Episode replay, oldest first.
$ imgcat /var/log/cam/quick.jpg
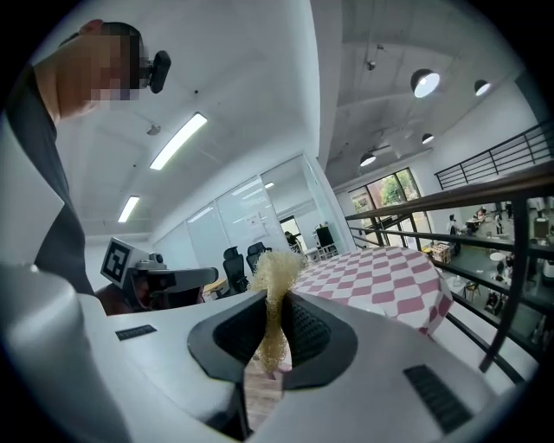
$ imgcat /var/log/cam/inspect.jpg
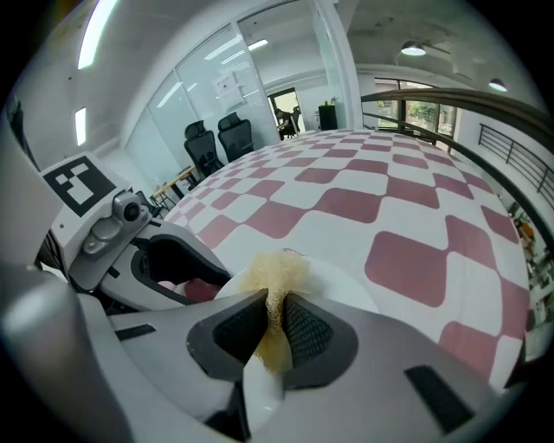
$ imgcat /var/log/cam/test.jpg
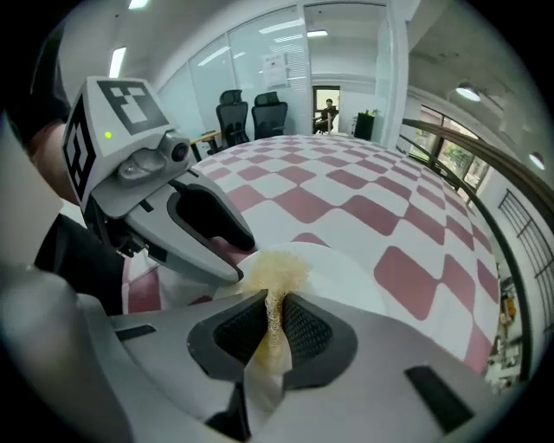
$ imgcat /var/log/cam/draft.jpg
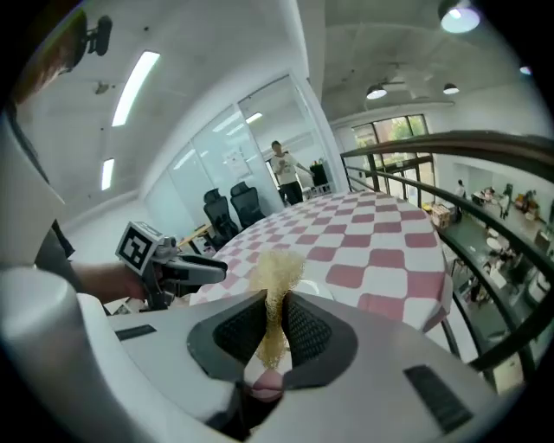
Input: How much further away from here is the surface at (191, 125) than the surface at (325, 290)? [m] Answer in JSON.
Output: {"result_m": 1.48}
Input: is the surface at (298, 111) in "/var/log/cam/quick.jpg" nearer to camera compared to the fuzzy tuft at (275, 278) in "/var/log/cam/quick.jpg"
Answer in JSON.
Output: {"result": false}
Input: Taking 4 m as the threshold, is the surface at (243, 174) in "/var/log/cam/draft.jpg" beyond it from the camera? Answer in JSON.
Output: {"result": false}
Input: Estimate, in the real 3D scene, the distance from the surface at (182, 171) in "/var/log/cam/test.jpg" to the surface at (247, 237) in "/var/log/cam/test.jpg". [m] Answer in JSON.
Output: {"result_m": 0.10}
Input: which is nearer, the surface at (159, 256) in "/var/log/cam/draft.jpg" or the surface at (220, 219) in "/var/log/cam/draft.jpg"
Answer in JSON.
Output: {"result": "surface at (159, 256) in \"/var/log/cam/draft.jpg\""}
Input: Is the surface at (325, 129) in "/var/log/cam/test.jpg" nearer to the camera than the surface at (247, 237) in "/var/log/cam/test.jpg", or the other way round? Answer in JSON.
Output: {"result": "surface at (247, 237) in \"/var/log/cam/test.jpg\""}
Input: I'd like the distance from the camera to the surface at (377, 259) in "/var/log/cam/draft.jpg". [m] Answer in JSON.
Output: {"result_m": 0.26}
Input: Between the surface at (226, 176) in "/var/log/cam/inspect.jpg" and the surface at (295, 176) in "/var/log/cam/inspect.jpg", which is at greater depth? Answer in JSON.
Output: {"result": "surface at (226, 176) in \"/var/log/cam/inspect.jpg\""}
